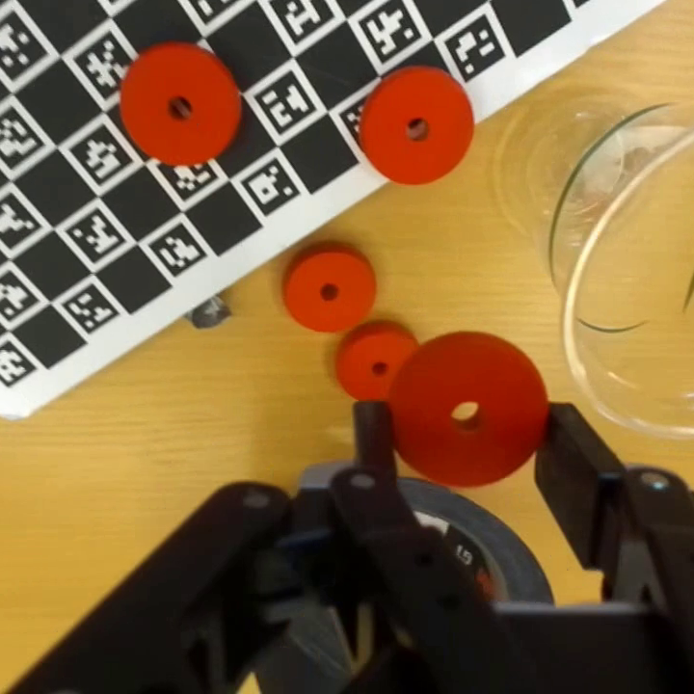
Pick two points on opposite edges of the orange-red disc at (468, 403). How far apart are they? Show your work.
True size ≈ 3.6 cm
Edge pixels: (457, 332), (482, 484)
Size in pixels = sqrt((482 - 457)^2 + (484 - 332)^2) = 154 px
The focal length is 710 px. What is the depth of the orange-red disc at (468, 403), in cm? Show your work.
Distance from the camera = focal length * true size / size in pixels = 710 * 3.6 / 154 = 16.6 cm
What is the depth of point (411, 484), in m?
0.34
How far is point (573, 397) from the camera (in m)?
0.33
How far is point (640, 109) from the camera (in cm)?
26.3
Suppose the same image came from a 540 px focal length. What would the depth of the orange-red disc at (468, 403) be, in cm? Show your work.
Distance from the camera = focal length * true size / size in pixels = 540 * 3.6 / 154 = 12.6 cm
